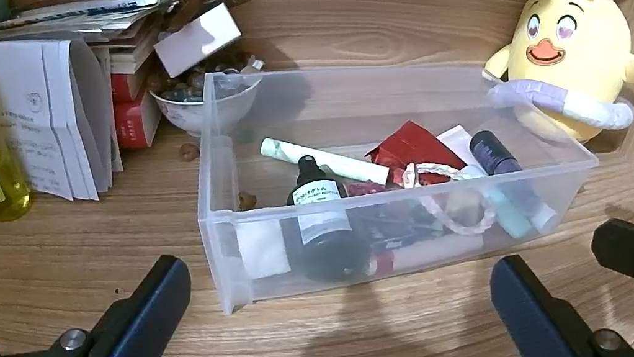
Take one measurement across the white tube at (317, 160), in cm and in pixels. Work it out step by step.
True span ≈ 10.7 cm
Edge pixels: (261, 147), (389, 177)
Span in the image = √((389 − 261)² + (177 − 147)²) = 131 px
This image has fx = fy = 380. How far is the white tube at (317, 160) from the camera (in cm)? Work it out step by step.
Distance = focal length × true span / span in the image = 380 × 10.7 / 131 = 31.0 cm
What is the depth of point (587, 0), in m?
0.312
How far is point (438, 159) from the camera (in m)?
0.302
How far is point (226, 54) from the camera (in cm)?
33.3
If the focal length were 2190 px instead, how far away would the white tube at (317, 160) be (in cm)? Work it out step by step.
Distance = focal length × true span / span in the image = 2190 × 10.7 / 131 = 178.9 cm
